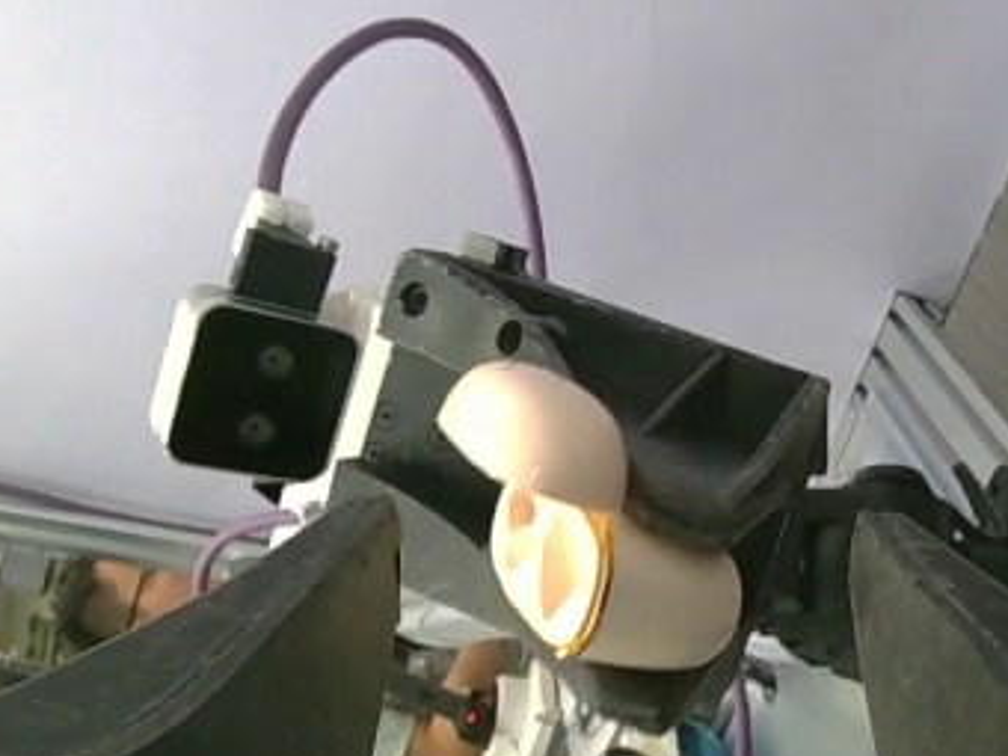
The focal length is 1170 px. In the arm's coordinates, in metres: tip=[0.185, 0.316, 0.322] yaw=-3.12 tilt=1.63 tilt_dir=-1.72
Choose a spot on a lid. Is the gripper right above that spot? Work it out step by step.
Lid: at (529, 425)
Going straight down, the gripper lands: right of the image
Gap right in the image ≈ -0.008 m
Gap up in the image ≈ 0.027 m
Image right, in the arm's axes = (cos(yaw), sin(yaw)) = (cos(-3.12), sin(-3.12)) = (-1.000, -0.022)
Image up, in the arm's axes = (-sin(yaw), cos(yaw)) = (0.022, -1.000)
Move = gap right * image right + gap up * image up = -0.008 * (-1.000, -0.022) + 0.027 * (0.022, -1.000) = (0.009, -0.027) m
Goal = tip + move = (0.185, 0.316) + (0.009, -0.027) = (0.194, 0.289) m
Distance to move = sqrt(0.009^2 + (-0.027)^2) = 0.028 m
Lined up (within 0.02 m)? 0.028 >= 0.02, so no
